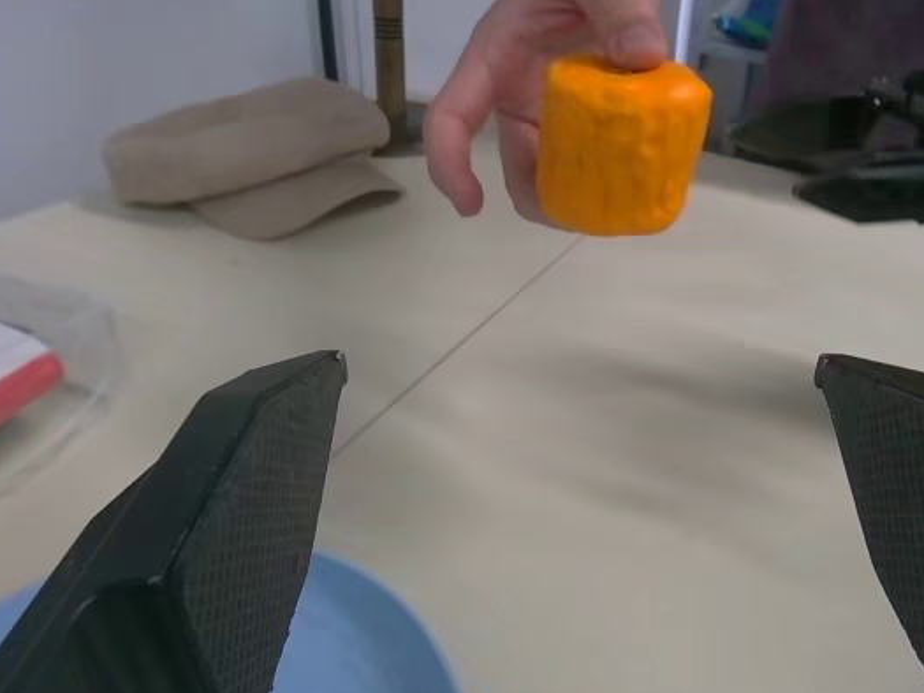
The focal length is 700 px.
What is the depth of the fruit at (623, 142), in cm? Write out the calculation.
Physical size ≈ 5.4 cm
Edge pixels: (616, 235), (629, 70)
Size in the image = √((629 - 616)² + (235 - 70)²) = 166 px
Distance from the camera = focal length · physical size / size in the image = 700 · 5.4 / 166 = 22.8 cm
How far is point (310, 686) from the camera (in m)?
0.230
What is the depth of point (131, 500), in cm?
6.4
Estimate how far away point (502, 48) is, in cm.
27.7
